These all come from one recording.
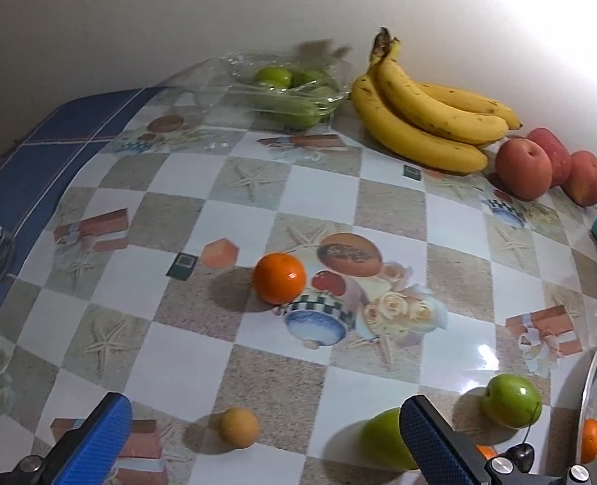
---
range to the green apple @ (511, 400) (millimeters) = 157
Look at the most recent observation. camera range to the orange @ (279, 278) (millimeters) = 207
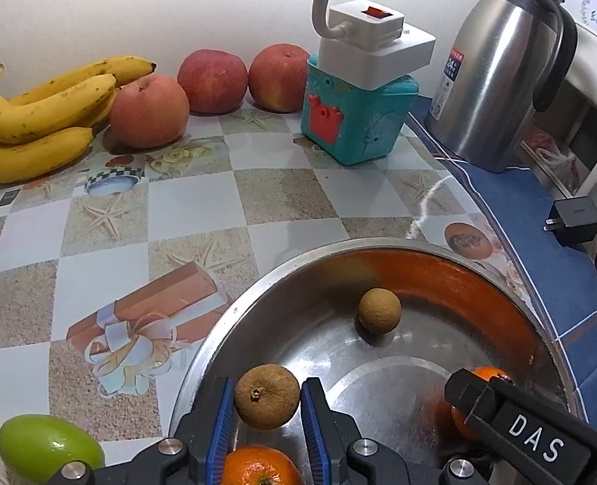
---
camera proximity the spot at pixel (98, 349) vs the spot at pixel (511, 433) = spot at pixel (511, 433)
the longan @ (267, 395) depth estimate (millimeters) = 100
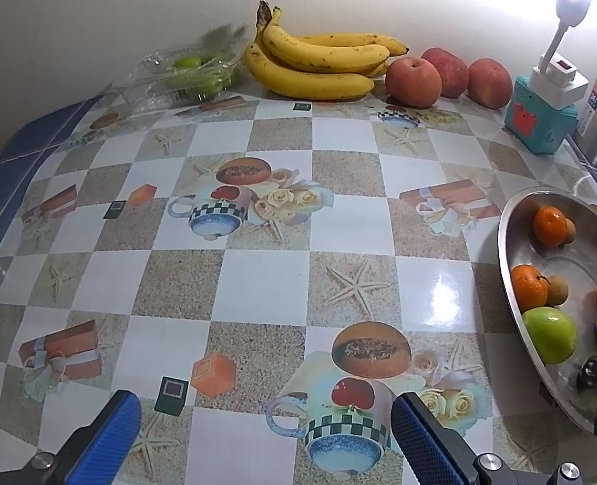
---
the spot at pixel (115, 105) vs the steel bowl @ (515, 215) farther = spot at pixel (115, 105)
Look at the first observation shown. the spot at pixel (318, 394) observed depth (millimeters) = 188
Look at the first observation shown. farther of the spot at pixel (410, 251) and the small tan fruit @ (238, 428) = spot at pixel (410, 251)
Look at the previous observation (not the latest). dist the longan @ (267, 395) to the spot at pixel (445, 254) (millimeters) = 137
